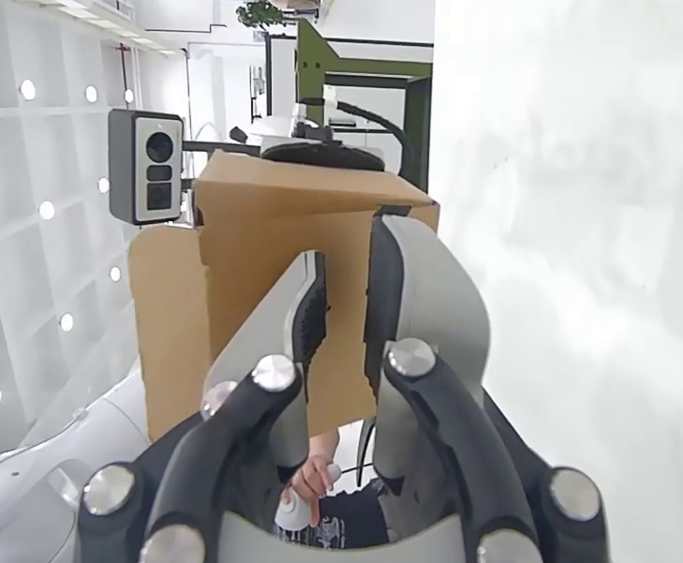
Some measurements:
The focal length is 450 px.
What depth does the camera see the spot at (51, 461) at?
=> The spot at (51, 461) sits about 46.8 cm away.
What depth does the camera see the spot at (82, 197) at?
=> The spot at (82, 197) sits about 558.5 cm away.
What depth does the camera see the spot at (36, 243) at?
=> The spot at (36, 243) sits about 480.6 cm away.
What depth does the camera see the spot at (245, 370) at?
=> The spot at (245, 370) sits about 9.3 cm away.
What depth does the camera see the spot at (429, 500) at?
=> The spot at (429, 500) sits about 7.8 cm away.
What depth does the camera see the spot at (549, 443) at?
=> The spot at (549, 443) sits about 37.6 cm away.
